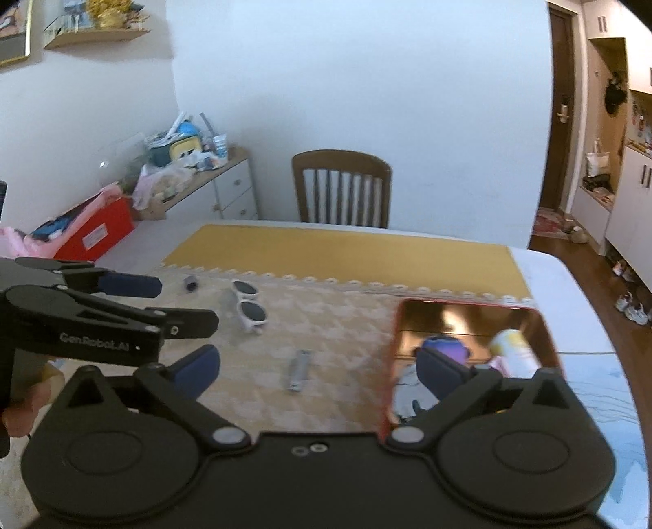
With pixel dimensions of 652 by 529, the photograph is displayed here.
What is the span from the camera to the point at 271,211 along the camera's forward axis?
136.9 cm

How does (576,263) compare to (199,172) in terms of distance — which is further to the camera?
(576,263)

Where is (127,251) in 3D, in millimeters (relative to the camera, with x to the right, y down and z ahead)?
(-461, -64, 621)

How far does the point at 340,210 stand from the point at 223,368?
99.2 centimetres

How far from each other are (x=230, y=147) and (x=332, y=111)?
0.477m

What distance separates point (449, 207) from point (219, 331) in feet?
3.587

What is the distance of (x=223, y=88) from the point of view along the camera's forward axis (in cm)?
106.0

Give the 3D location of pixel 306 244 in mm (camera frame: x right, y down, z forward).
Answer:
(-24, -63, 558)

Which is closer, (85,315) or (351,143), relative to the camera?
(85,315)

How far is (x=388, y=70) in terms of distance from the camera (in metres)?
0.905

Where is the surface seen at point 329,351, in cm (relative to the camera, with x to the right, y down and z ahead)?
(1.2, 8.7, 35.1)

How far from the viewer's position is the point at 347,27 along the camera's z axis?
0.831 metres

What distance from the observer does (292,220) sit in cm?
137.4

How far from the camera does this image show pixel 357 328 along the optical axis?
378mm

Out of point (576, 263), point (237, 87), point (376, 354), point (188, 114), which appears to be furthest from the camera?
point (576, 263)

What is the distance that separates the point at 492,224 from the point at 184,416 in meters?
1.366

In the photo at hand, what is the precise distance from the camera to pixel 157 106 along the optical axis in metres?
0.997

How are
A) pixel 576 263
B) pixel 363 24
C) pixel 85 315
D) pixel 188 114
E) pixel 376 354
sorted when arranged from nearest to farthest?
1. pixel 85 315
2. pixel 376 354
3. pixel 363 24
4. pixel 188 114
5. pixel 576 263

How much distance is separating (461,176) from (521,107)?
40.5 centimetres

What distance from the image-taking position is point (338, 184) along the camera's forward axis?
1.172m

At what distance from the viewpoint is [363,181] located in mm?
1094

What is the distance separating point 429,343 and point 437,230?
1.072 m

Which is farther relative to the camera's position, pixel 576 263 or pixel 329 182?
pixel 576 263
